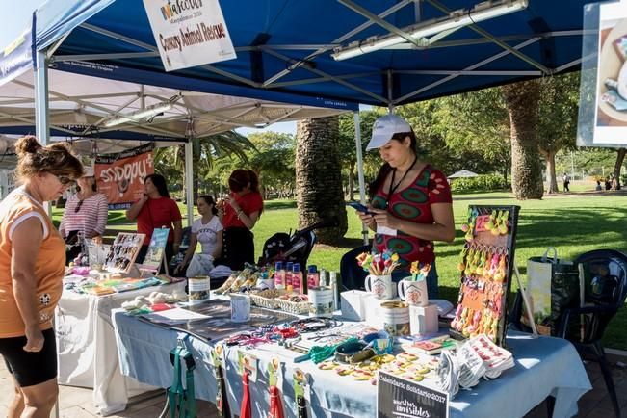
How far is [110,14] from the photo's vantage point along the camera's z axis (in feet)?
10.6

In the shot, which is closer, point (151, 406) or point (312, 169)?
point (151, 406)

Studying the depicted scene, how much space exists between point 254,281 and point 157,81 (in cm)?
206

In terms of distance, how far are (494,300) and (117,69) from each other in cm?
325

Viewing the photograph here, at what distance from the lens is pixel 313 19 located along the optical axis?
3.71 m

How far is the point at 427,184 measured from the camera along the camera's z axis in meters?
2.56

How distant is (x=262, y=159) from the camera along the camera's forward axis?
133 feet

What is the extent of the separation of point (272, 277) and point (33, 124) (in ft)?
20.0

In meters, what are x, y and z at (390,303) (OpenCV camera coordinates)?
(0.31, 0.38, 2.05)

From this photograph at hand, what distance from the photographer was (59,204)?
26.5 metres

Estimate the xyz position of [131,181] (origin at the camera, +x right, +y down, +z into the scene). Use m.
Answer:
(-2.74, -0.41, 7.66)

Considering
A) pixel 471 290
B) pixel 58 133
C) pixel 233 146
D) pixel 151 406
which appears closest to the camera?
pixel 471 290

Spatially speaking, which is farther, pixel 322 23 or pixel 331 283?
pixel 322 23

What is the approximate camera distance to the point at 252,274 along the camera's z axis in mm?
3100

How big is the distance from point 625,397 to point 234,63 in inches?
146

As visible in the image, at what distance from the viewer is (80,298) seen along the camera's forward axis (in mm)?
3236

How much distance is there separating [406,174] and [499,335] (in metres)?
1.08

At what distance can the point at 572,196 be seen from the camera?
27.3 meters

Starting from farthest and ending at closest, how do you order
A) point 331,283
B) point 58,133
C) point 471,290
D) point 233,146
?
point 233,146 > point 58,133 > point 331,283 > point 471,290

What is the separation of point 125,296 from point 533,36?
3456mm

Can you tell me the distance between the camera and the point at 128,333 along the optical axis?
263cm

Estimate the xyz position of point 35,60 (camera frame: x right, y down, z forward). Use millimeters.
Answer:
(-1668, -892, 3045)

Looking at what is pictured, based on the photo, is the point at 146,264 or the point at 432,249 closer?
the point at 432,249
